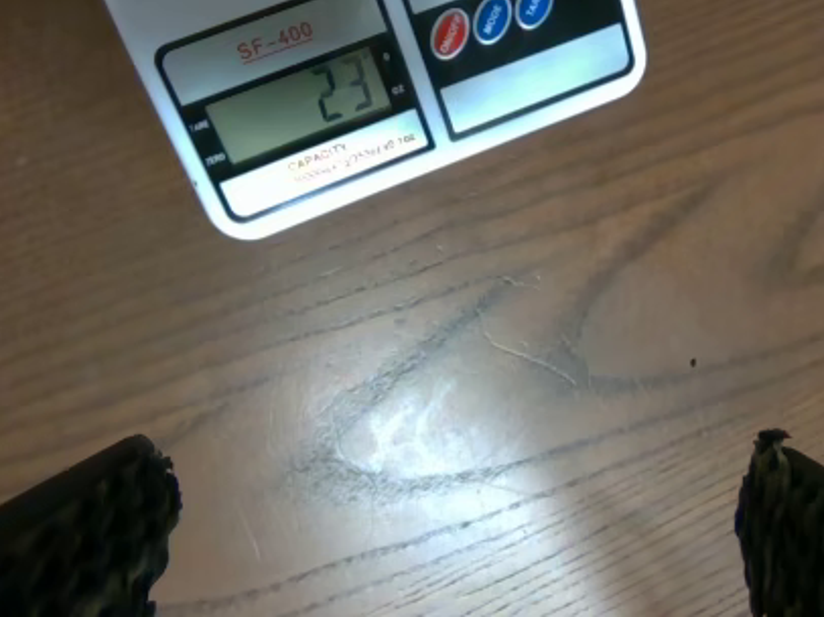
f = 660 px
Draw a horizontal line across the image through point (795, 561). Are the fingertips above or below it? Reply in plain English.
The fingertips appear above point (795, 561) in the image.
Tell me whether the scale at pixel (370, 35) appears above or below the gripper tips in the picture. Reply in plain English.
In the picture, the scale at pixel (370, 35) is above the gripper tips.
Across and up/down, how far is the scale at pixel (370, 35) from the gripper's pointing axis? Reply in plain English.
To line the gripper up with the scale at pixel (370, 35) in its own frame, it should move 2.8 centimeters left and 4.4 centimeters up.
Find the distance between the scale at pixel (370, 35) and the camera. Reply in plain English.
In camera coordinates, the scale at pixel (370, 35) has a depth of 19.7 centimeters.
